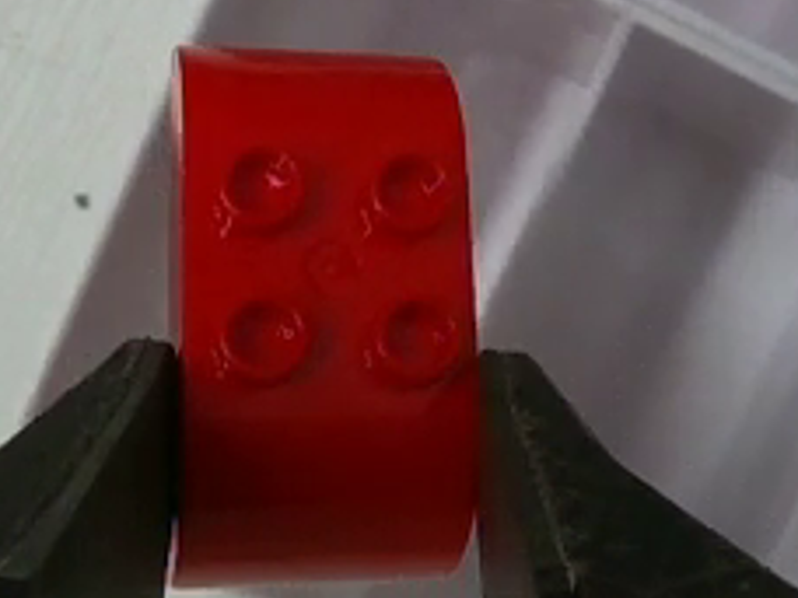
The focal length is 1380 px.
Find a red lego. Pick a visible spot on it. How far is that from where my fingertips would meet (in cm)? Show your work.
Where the fingertips would meet: at (326, 384), depth ≈ 14.9 cm
Red lego: at (327, 340), depth ≈ 14.1 cm
Forward = object depth − fingertip depth = 14.1 − 14.9 = -0.8 cm
Right of the fingertips ≈ 0.0 cm
Down from the fingertips ≈ -0.5 cm
Straight-line distance = √(forward² + right² + down²) = √((-0.8)² + 0.0² + (-0.5)²) = 0.9 cm
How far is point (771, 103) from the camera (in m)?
0.20
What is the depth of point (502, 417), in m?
0.12
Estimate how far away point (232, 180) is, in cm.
14.3
